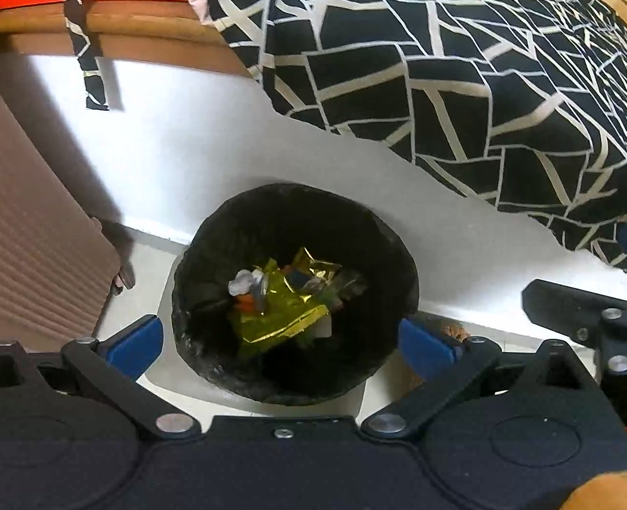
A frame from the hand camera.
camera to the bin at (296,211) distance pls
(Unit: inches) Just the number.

20.2

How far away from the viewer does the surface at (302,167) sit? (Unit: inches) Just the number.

17.6

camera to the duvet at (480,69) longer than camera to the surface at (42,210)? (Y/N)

N

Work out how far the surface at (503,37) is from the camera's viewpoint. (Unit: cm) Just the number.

27.6

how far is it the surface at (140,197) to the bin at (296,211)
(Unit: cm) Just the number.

32.7

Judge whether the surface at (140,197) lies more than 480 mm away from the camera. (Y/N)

Y

